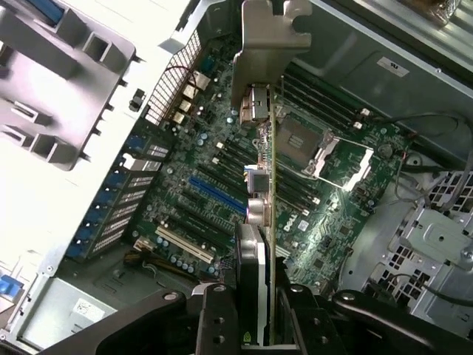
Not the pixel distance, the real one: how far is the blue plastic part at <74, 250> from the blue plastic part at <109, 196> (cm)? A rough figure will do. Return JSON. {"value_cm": 6}
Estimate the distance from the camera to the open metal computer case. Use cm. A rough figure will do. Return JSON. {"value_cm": 28}
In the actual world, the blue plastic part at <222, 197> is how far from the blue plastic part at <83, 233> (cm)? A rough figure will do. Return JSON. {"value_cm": 18}
